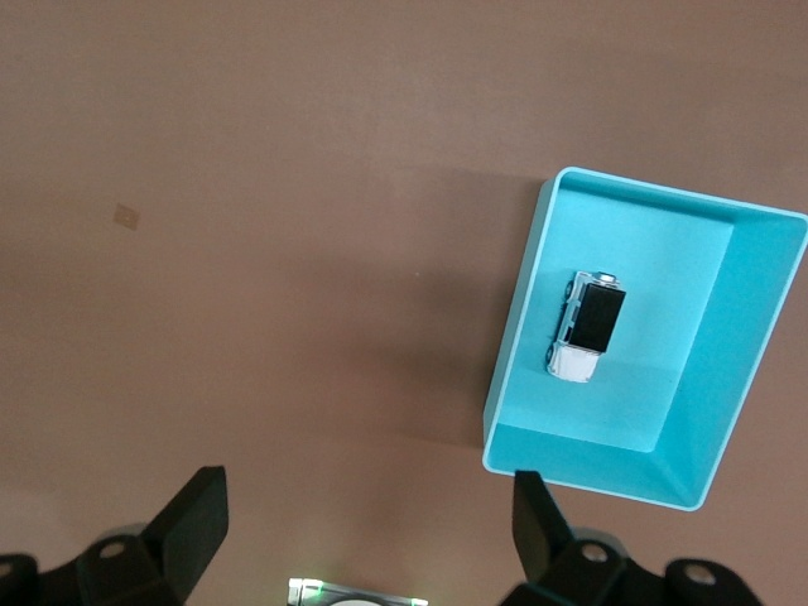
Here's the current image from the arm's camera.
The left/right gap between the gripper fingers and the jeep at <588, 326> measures 8.3 in to the right.
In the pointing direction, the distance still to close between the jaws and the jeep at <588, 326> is 14.3 in.
